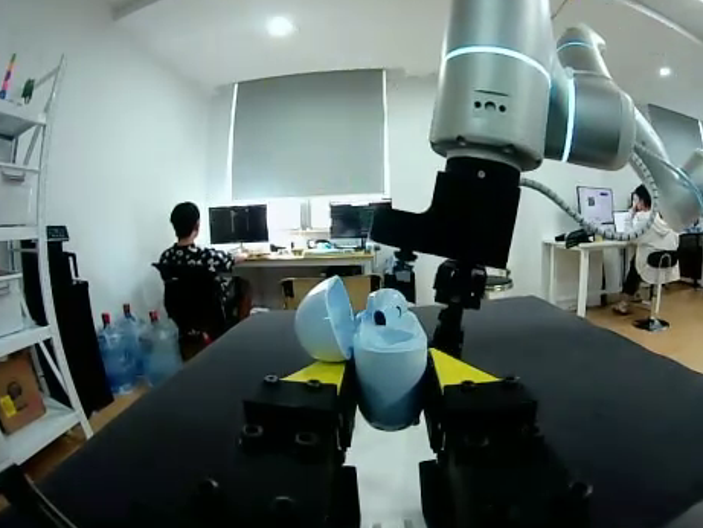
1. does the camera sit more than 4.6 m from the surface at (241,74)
No
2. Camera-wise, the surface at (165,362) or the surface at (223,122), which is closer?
The surface at (165,362)
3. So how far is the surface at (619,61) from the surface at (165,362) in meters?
~4.38 m
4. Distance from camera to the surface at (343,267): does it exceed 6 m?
No
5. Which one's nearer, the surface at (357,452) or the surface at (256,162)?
The surface at (357,452)
